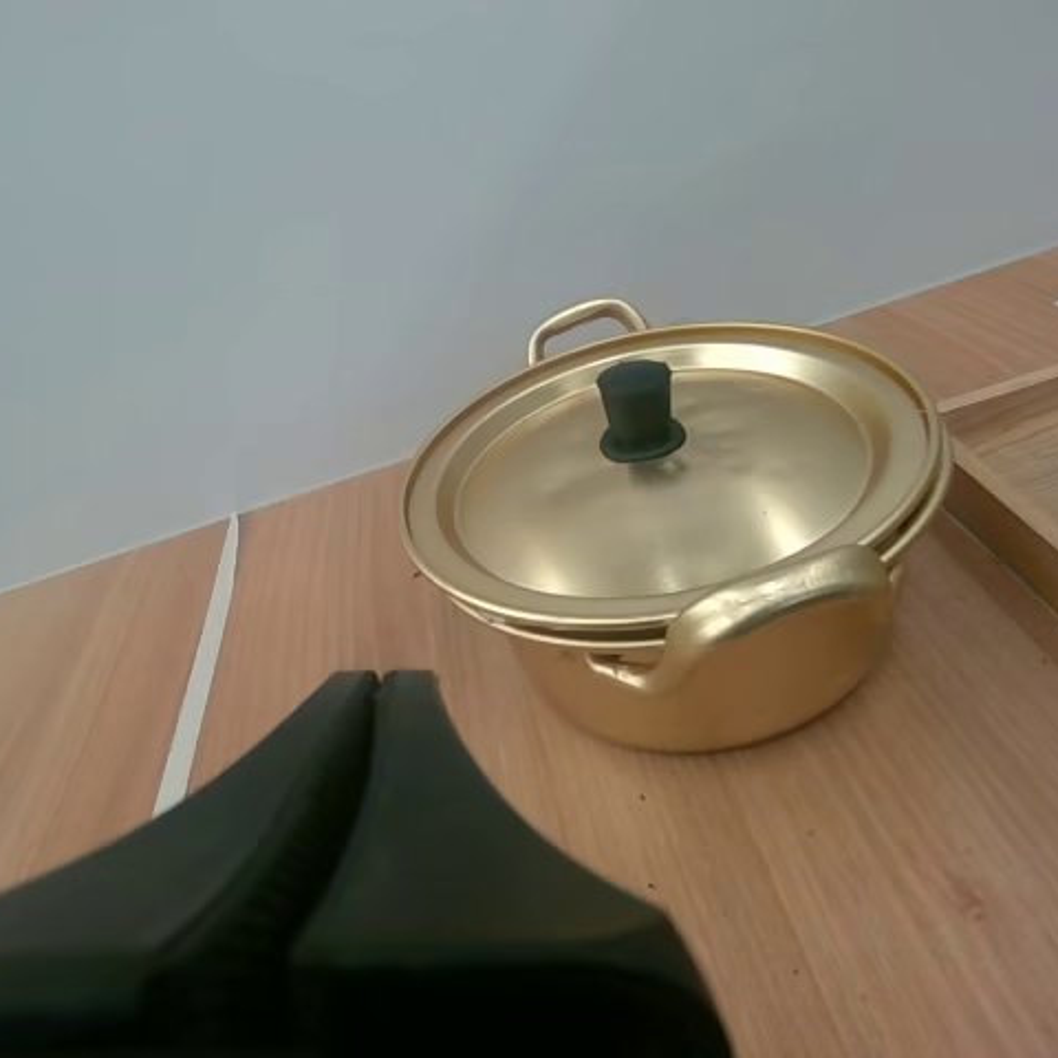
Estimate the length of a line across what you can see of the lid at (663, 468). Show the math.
Actual span ≈ 16.7 cm
Endpoints: (418, 561), (909, 377)
Span in the image = √((909 - 418)² + (561 - 377)²) = 524 px
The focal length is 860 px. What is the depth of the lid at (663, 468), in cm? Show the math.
Distance = focal length · actual span / span in the image = 860 · 16.7 / 524 = 27.4 cm
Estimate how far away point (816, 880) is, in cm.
22.6
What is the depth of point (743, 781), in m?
0.258
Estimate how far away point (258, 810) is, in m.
0.081
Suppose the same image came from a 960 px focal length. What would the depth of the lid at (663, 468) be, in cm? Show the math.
Distance = focal length · actual span / span in the image = 960 · 16.7 / 524 = 30.6 cm
